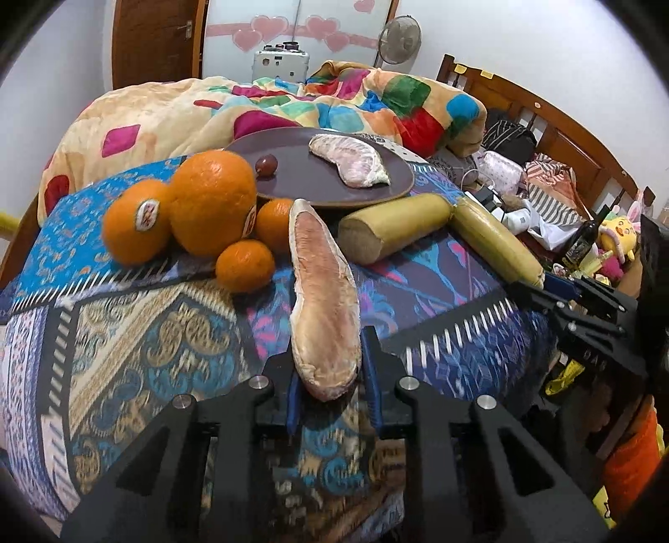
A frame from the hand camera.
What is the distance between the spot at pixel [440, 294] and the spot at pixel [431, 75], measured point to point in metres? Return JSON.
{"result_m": 1.900}
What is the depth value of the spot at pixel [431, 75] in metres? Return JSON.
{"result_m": 1.328}
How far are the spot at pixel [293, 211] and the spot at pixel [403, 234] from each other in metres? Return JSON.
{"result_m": 0.075}
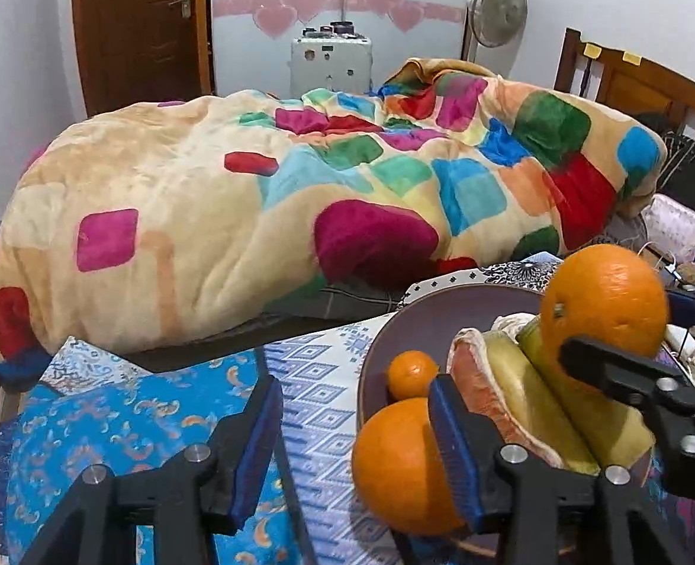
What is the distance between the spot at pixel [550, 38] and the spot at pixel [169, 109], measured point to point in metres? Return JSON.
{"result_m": 1.649}
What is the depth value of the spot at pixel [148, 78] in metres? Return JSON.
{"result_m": 1.855}
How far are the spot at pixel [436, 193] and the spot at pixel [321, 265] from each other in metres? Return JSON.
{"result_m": 0.201}
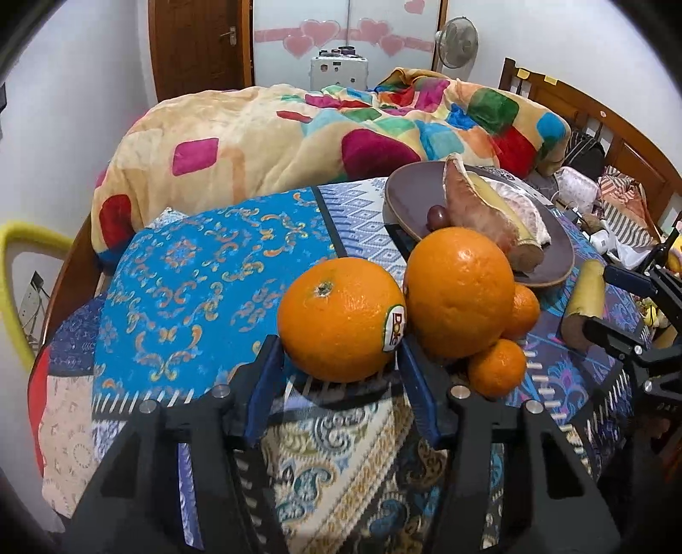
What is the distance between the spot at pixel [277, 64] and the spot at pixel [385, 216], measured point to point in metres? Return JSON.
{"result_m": 1.905}
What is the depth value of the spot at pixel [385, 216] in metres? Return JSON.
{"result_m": 0.225}
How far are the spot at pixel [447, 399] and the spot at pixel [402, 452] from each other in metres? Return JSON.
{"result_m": 0.055}
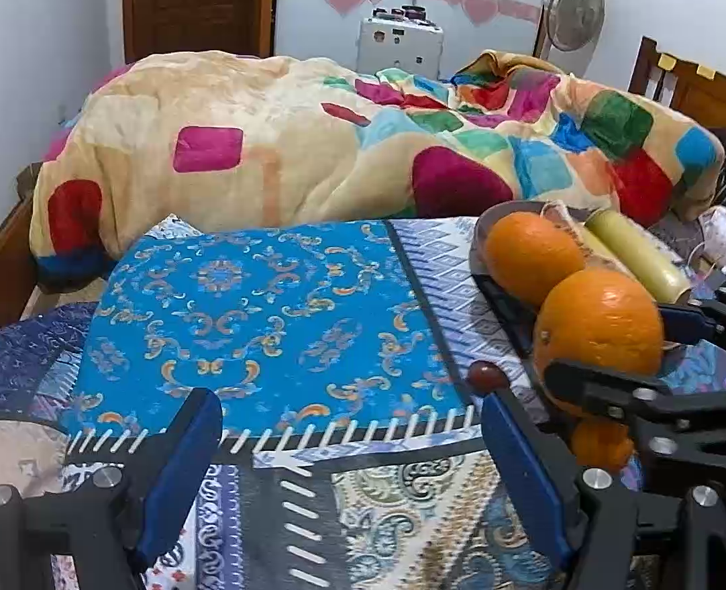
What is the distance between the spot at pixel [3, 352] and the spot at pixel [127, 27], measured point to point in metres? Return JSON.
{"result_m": 2.554}
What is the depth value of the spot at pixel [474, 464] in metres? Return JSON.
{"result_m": 0.175}
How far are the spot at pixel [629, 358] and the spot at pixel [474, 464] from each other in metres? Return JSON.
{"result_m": 0.084}
